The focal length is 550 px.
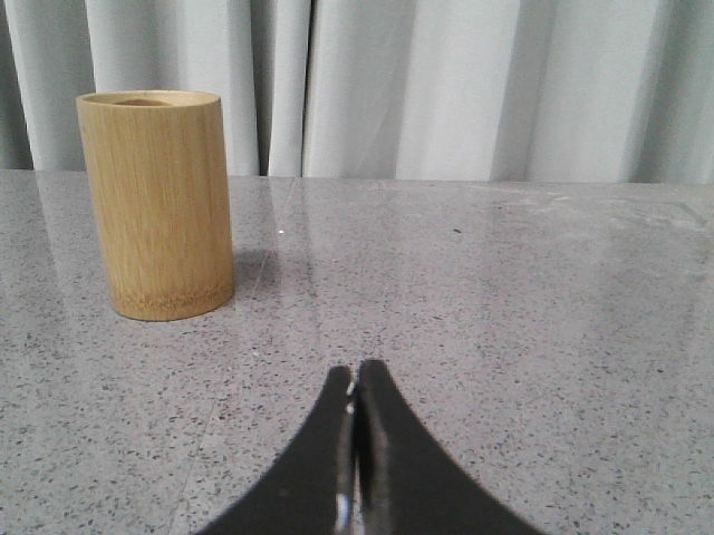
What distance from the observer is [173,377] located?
0.930ft

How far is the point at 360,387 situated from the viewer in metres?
0.10

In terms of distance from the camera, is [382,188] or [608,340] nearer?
[608,340]

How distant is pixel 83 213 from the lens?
52.5cm

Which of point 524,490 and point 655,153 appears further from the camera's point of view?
point 655,153

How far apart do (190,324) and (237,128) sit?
38.1 cm

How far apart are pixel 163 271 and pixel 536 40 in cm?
51.5

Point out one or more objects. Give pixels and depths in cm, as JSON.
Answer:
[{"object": "bamboo cylinder", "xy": [155, 203], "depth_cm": 30.9}]

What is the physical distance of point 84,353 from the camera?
0.988 ft

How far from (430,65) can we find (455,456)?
1.734 ft

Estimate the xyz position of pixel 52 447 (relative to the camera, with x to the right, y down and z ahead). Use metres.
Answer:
(-0.127, 0.082, 0.235)

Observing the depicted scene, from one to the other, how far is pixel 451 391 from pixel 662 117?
1.857 feet

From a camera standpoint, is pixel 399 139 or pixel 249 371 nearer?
pixel 249 371

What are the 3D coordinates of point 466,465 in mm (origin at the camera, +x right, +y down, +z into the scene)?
(48, 88, 231)

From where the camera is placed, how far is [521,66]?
0.64 metres

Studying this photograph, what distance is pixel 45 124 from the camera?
66.5 centimetres

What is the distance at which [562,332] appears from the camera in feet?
1.10

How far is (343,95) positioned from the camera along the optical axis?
0.65 m
